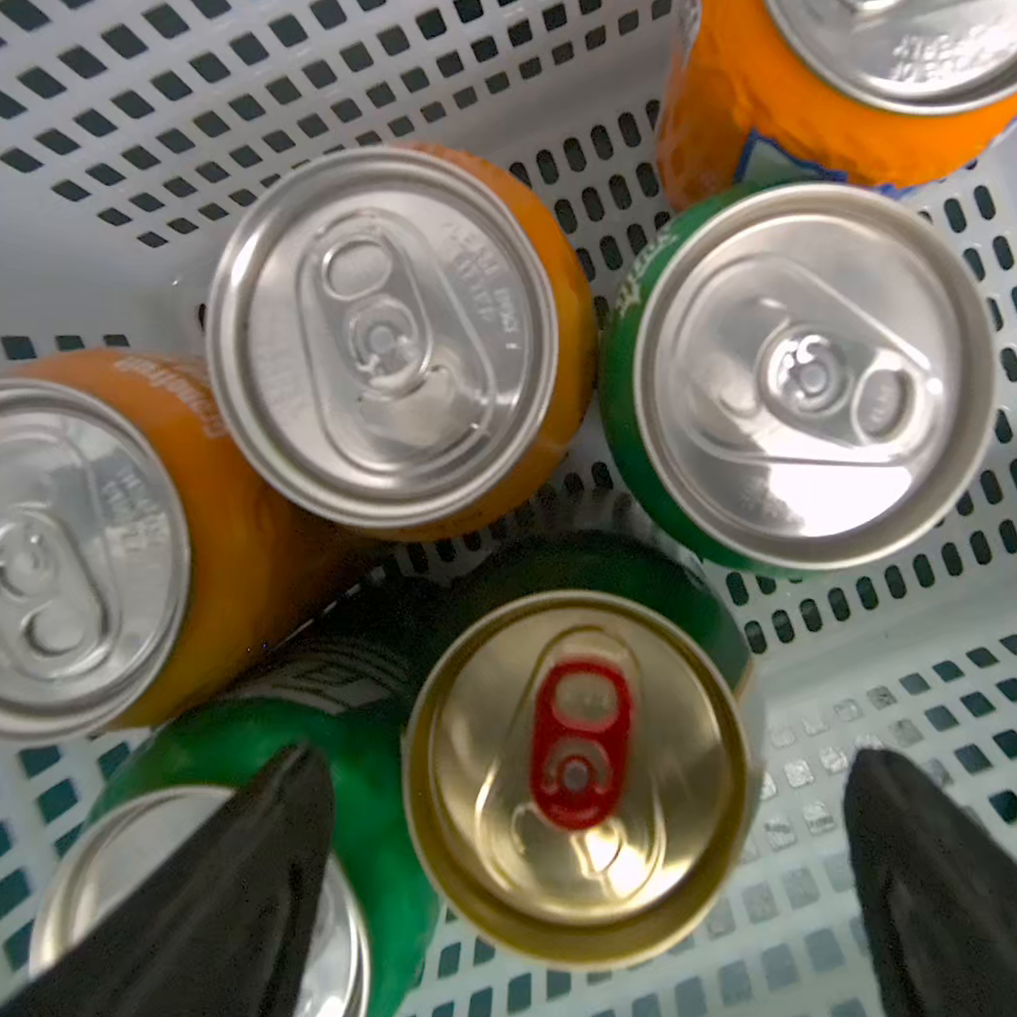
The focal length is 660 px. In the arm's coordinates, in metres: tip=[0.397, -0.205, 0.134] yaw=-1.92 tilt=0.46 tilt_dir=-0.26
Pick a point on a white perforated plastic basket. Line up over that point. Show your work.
White perforated plastic basket: at (18, 76)
Where the gripper would land: (592, 763)
Gap right in the picture ≈ -0.126 m
Gap up in the picture ≈ 0.119 m
Picture right, in the arm's axes = (cos(yaw), sin(yaw)) = (cos(-1.92), sin(-1.92)) = (-0.342, -0.940)
Picture up, in the arm's axes = (-sin(yaw), cos(yaw)) = (0.940, -0.342)
Move = gap right × picture right + gap up × picture up = -0.126 × (-0.342, -0.940) + 0.119 × (0.940, -0.342) = (0.155, 0.078) m
New position = tip + move = (0.397, -0.205) + (0.155, 0.078) = (0.552, -0.127) m
Distance to move = √(0.155² + 0.078²) = 0.174 m
Lined up to begin with (within 0.02 m)? 0.174 ≥ 0.02, so no
